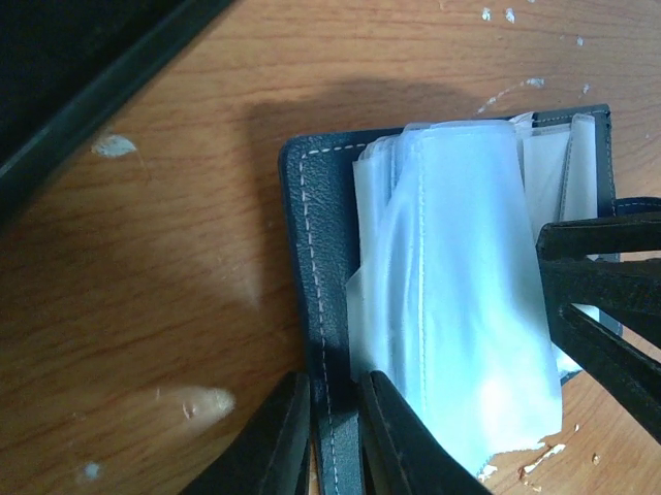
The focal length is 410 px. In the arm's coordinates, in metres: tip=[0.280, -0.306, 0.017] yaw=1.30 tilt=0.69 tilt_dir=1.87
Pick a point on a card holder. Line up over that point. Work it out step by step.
Card holder: at (315, 162)
Where the gripper would land: (332, 396)
Error right in the picture ≈ -0.005 m
Error up in the picture ≈ 0.055 m
Picture right, in the arm's axes = (cos(yaw), sin(yaw)) = (cos(1.30), sin(1.30)) = (0.267, 0.964)
Picture up, in the arm's axes = (-sin(yaw), cos(yaw)) = (-0.964, 0.267)
Move = error right · picture right + error up · picture up = -0.005 · (0.267, 0.964) + 0.055 · (-0.964, 0.267) = (-0.054, 0.010) m
Goal = tip + move = (0.280, -0.306) + (-0.054, 0.010) = (0.226, -0.296) m
Distance to move = √((-0.054)² + 0.010²) = 0.055 m
Lined up before the move (within 0.02 m)? 0.055 ≥ 0.02, so no
